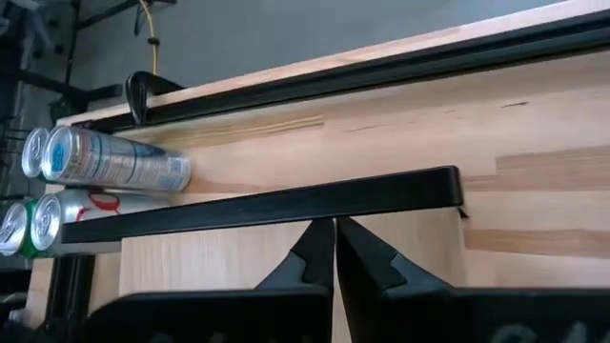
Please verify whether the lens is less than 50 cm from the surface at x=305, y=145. yes
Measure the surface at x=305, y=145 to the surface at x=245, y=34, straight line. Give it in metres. Just about 1.447 m.
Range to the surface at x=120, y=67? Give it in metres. I'd estimate 2.058 m.
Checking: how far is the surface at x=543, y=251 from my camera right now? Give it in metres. That's 0.211 m.
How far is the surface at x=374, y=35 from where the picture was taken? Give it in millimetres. The depth is 1216 mm.
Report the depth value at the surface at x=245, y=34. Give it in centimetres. I'd say 155.8 cm.
